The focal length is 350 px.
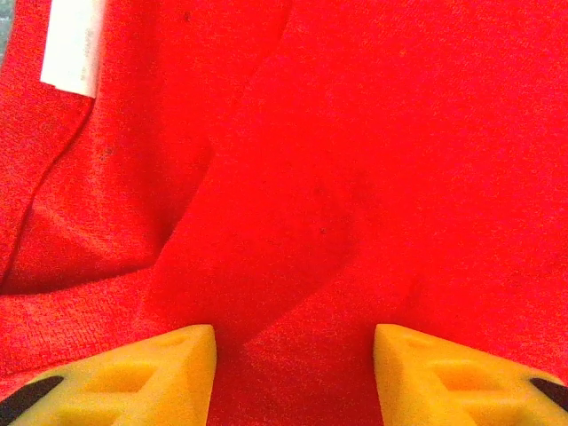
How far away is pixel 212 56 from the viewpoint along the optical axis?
0.290ft

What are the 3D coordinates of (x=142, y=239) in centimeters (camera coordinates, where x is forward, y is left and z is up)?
(9.1, 3.8, -0.7)

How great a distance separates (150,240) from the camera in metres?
0.09

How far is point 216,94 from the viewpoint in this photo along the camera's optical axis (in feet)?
0.29

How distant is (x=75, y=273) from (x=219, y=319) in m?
0.04

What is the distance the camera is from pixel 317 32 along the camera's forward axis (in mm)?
86

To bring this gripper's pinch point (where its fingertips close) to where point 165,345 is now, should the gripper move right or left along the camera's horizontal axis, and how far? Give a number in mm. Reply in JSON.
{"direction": "left", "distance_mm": 29}

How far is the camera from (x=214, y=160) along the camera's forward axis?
89mm

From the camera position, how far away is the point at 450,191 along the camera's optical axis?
0.09m

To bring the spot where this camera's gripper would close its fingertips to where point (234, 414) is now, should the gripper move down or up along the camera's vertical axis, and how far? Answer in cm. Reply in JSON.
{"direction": "down", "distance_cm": 2.0}

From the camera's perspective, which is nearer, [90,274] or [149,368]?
[149,368]

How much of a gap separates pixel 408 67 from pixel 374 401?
0.290 feet

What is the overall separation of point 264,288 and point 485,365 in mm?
51

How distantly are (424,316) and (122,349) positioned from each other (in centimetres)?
7.4

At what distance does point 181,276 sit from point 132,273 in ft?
0.05

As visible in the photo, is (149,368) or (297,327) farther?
(297,327)

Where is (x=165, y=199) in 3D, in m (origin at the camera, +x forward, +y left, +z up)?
(0.091, 0.032, 0.004)

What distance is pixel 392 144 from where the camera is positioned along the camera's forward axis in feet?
0.29

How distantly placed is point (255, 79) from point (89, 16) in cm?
4.3

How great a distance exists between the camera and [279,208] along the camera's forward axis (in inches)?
3.52

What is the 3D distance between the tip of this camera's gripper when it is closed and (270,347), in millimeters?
6

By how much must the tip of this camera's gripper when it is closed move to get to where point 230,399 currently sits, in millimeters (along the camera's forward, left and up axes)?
(2, 17, -16)

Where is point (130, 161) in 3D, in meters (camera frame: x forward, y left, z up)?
(0.089, 0.040, 0.013)

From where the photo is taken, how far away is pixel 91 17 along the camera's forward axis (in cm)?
8.5
